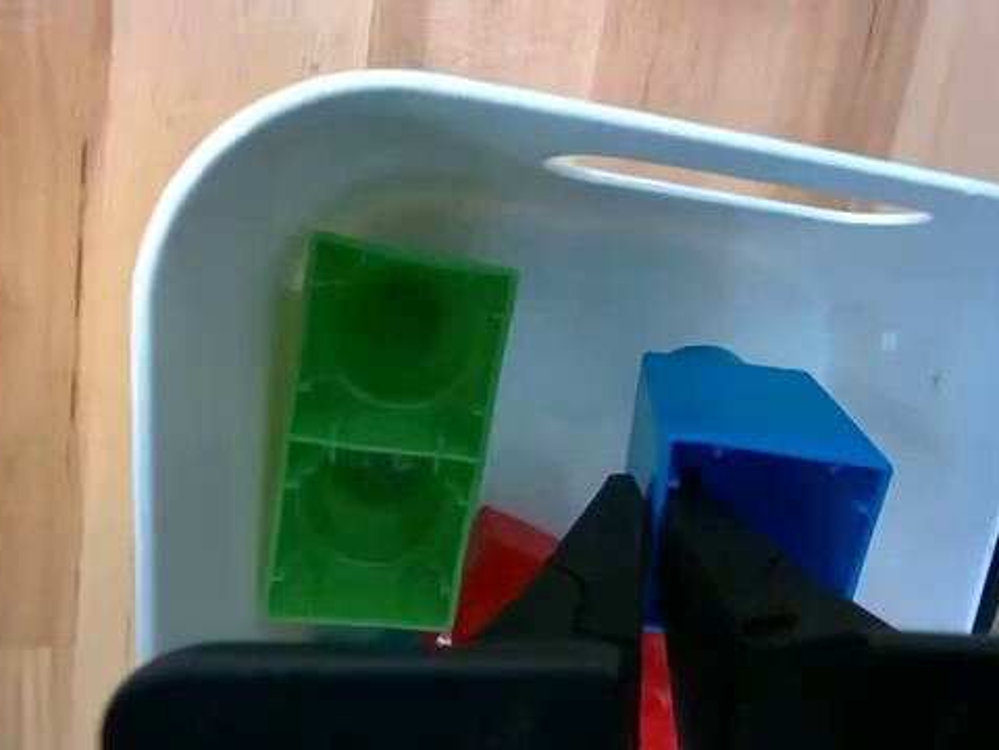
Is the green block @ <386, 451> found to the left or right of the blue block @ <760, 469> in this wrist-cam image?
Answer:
left
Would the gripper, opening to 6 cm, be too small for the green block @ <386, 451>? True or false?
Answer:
false
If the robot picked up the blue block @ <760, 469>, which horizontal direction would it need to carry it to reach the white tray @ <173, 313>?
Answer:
left
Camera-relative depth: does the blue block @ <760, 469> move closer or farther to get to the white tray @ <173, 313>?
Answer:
closer
